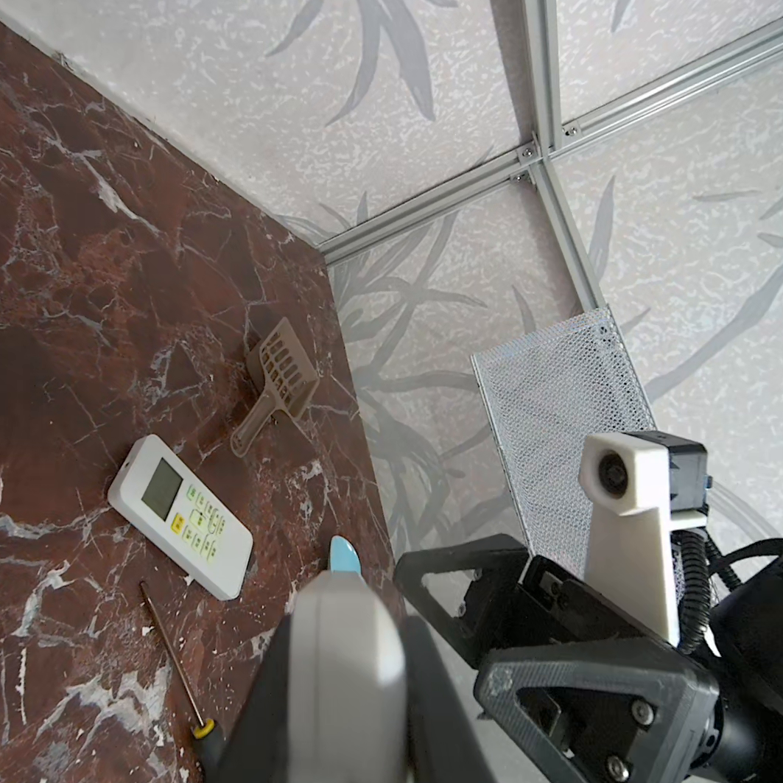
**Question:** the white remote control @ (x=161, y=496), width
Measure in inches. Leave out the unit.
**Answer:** 2.2

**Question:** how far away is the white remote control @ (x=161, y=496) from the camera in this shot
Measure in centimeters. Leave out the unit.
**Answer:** 34.9

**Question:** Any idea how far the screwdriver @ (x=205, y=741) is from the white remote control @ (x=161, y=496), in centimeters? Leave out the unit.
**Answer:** 15.5

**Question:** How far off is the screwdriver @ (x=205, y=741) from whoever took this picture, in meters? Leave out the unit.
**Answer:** 0.333

